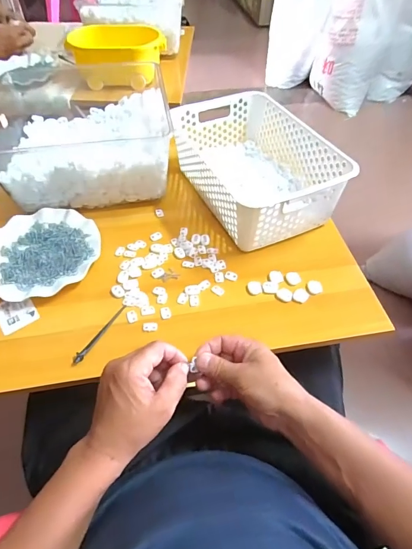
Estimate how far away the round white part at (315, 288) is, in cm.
54.1
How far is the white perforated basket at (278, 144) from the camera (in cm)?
64.6
